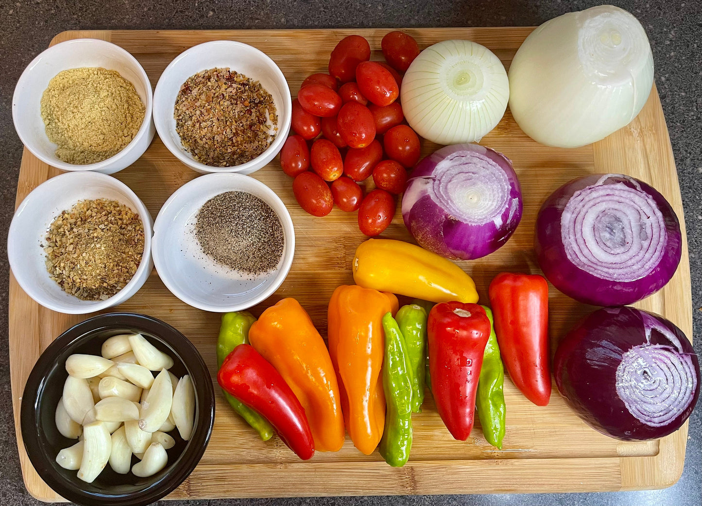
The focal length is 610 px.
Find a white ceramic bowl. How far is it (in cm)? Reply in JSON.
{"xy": [41, 222], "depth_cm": 38.6}
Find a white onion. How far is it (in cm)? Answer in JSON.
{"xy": [580, 77], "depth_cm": 35.9}
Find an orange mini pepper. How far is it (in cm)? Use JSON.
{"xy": [359, 359], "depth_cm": 36.6}
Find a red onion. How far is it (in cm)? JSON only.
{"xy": [607, 240], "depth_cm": 37.0}
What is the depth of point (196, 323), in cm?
39.9
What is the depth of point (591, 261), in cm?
36.9
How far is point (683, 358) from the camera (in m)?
0.363
